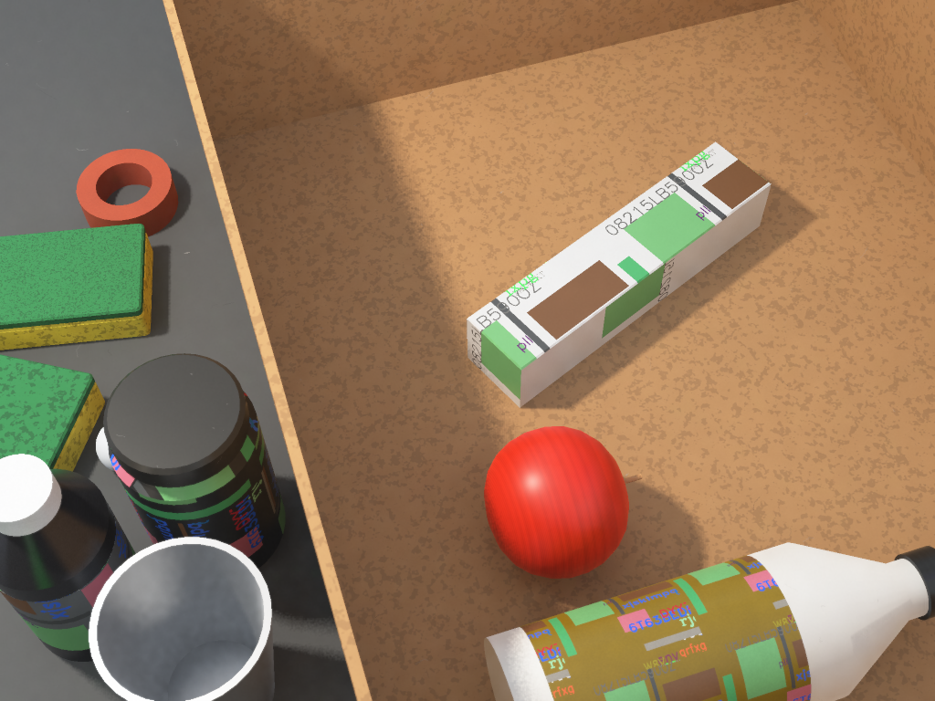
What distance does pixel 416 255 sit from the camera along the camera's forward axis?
709 mm

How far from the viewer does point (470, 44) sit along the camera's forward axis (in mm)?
761

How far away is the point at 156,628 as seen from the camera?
55.3 cm

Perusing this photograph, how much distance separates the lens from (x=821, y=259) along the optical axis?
70.3 cm

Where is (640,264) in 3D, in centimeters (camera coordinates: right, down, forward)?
(9.0, -4.5, 65.6)

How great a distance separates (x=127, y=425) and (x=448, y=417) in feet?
0.601

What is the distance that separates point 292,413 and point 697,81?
1.086 feet

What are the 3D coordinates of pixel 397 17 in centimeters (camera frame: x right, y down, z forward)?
(-4.0, -19.1, 72.6)

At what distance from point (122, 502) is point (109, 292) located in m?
0.115

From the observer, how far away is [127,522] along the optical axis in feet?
2.045

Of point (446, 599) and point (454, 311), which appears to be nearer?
point (446, 599)

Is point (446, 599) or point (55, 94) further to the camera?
point (55, 94)

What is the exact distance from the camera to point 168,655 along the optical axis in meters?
0.569

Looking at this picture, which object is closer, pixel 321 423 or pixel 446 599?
pixel 446 599

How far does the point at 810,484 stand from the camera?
626 millimetres

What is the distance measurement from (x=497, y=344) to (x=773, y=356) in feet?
0.500

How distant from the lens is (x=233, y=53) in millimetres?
710
